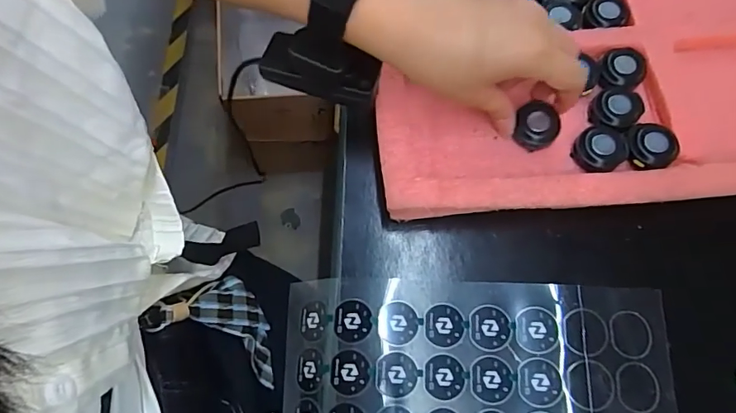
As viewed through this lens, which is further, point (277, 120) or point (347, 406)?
point (277, 120)

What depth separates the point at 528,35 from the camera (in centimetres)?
23.6

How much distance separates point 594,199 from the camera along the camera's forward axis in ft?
0.92

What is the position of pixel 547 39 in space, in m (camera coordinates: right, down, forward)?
(0.091, -0.085, 0.239)

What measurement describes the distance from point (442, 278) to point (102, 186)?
0.679 ft

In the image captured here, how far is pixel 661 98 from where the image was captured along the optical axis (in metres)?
0.30

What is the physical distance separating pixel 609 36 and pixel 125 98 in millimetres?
301

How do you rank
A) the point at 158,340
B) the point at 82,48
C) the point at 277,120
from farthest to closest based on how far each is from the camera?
the point at 277,120 → the point at 158,340 → the point at 82,48

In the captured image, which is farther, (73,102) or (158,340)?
(158,340)

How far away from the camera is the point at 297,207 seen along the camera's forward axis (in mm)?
1087

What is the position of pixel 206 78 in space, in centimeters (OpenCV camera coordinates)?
(-39.7, -31.4, 115.8)

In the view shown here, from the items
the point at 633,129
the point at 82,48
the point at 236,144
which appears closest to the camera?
the point at 82,48

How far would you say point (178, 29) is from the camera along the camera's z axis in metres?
1.25

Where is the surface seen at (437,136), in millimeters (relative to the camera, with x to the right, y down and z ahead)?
(45, -45, 301)

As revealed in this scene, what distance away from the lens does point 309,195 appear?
1095mm

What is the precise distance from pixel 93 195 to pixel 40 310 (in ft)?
0.31

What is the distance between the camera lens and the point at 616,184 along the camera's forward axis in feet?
0.92

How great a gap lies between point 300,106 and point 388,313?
592 mm

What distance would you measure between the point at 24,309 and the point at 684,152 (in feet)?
1.16

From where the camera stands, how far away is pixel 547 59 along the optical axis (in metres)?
0.24

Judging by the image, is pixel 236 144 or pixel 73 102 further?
pixel 236 144

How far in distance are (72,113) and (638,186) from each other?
31.0 cm

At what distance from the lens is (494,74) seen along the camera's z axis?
247mm
